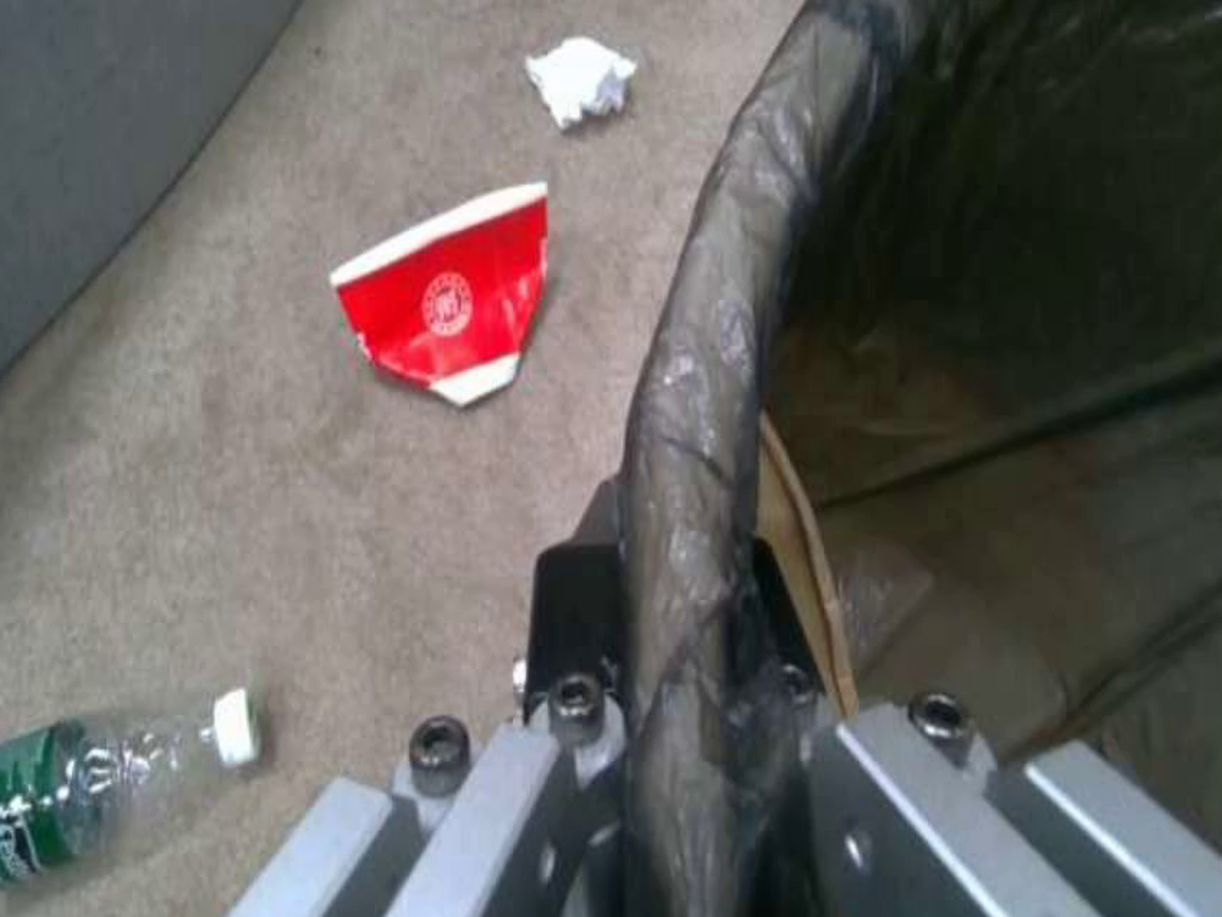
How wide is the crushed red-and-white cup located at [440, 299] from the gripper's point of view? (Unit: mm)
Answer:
144 mm.
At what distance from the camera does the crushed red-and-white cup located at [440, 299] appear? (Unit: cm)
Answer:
51 cm.
